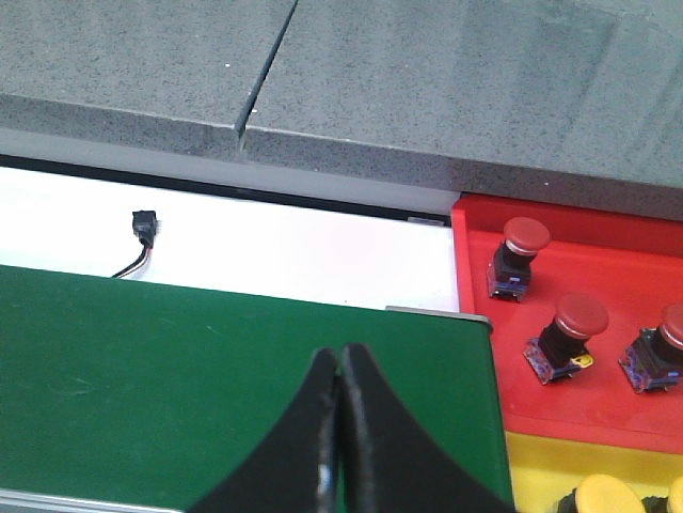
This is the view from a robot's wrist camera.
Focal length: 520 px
Q: Before approaching the yellow tray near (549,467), how far must I move horizontally and vertically to be lined up in cm? No need to be exact. Answer in a sentence.
A: 15 cm to the right and 21 cm down should do it.
Q: tool tip to the yellow button near (601,494), in tool frame
Use cm. No need to be exact. Reply in plain English.
A: To get to the yellow button near (601,494): 14 cm to the right, 16 cm down and 13 cm forward.
Q: Hey, is the round red-capped push button near (582,317) within 80 cm of your fingertips right now? Yes or no?
A: Yes.
Q: Along the approach vector, what's the offset from the TCP to the yellow tray in cm? No need to be exact. Tell me briefly.
A: Roughly 20 cm.
